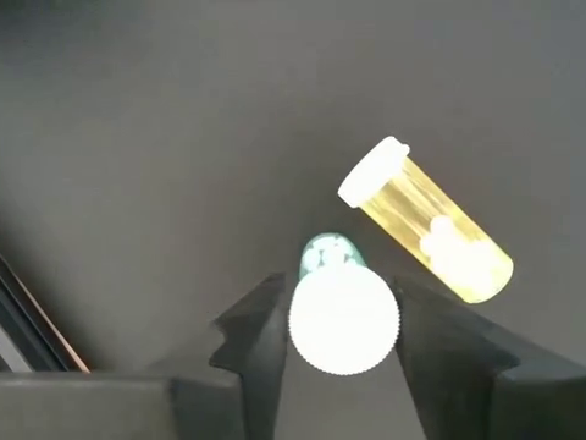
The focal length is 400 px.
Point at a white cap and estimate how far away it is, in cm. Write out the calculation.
Location: (379, 165)
Edge pixels: (361, 159), (385, 182)
Apparent span = sqrt((385 - 361)^2 + (182 - 159)^2) = 33 px
Real span: about 1.1 cm
Distance = focal length * real span / apparent span = 400 * 1.1 / 33 = 13.3 cm
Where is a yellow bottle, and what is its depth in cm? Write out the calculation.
Location: (387, 188)
Edge pixels: (361, 159), (496, 294)
Apparent span = sqrt((496 - 361)^2 + (294 - 159)^2) = 191 px
Real span: about 6.7 cm
Distance = focal length * real span / apparent span = 400 * 6.7 / 191 = 14.0 cm
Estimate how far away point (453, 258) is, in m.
0.137
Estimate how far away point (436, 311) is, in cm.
7.7
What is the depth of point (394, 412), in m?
0.157
